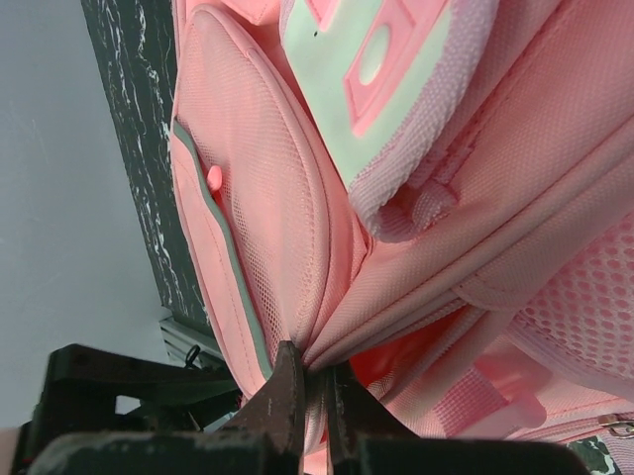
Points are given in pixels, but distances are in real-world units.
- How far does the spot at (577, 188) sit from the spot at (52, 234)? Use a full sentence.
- In the real scene, the spot at (52, 234) and the spot at (577, 188) are separated by 63.5 cm, point to point.
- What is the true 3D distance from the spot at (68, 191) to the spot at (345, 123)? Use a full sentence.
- A straight line from the spot at (68, 191) to the spot at (345, 123) would be 57.8 cm long.
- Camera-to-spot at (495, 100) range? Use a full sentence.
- From the viewpoint of this photo, the spot at (495, 100) is 9.0 cm away.
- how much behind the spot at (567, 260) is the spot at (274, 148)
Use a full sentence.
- Measured from the camera, the spot at (274, 148) sits behind the spot at (567, 260) by 5.2 cm.
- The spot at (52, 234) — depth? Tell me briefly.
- The depth at the spot at (52, 234) is 54.5 cm.
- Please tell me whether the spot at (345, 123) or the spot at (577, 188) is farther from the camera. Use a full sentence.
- Of the two, the spot at (345, 123) and the spot at (577, 188), the farther is the spot at (345, 123).
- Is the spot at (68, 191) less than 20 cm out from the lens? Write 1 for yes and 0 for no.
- 0
